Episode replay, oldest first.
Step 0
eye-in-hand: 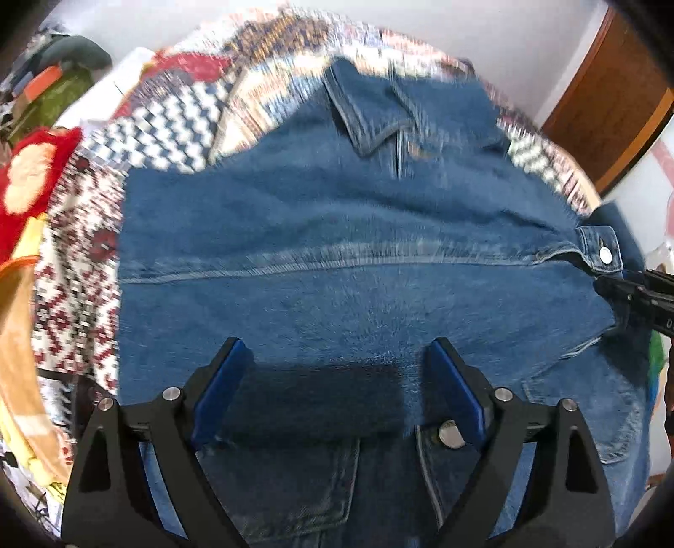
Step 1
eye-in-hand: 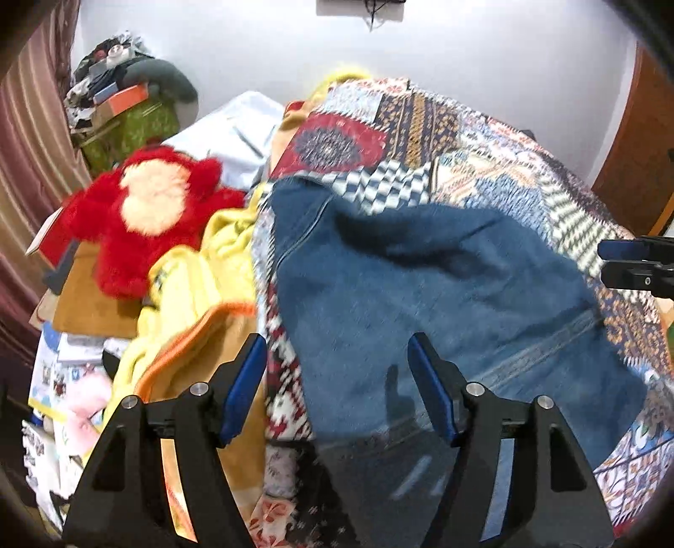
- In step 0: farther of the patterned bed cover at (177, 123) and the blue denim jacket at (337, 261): patterned bed cover
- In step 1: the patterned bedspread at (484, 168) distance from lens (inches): 12.3
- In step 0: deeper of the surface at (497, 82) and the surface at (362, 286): surface at (497, 82)
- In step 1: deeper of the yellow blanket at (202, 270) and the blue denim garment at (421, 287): yellow blanket
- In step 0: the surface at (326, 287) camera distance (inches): 5.7
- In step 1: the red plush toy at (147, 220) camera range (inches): 10.5
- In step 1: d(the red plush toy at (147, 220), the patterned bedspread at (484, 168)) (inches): 18.6
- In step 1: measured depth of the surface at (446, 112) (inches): 18.3
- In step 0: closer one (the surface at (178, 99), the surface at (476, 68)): surface at (178, 99)
